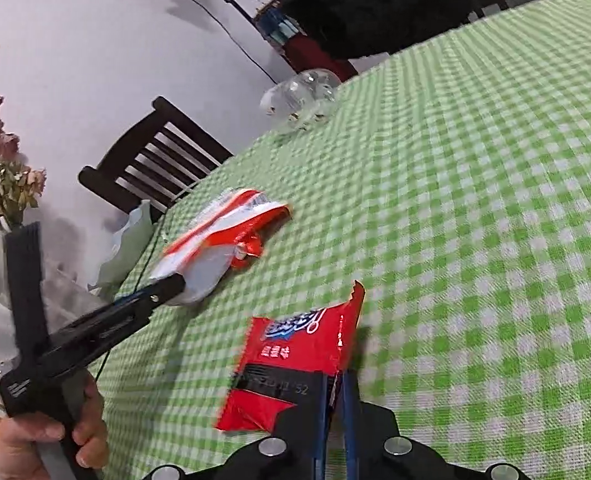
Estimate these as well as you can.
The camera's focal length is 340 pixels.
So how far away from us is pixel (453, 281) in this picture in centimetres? Approximately 14.2 cm
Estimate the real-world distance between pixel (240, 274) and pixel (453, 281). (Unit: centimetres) Approximately 18.7 cm
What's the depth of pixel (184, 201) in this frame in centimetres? Approximately 65.4 cm
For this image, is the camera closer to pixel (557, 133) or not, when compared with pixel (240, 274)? Yes
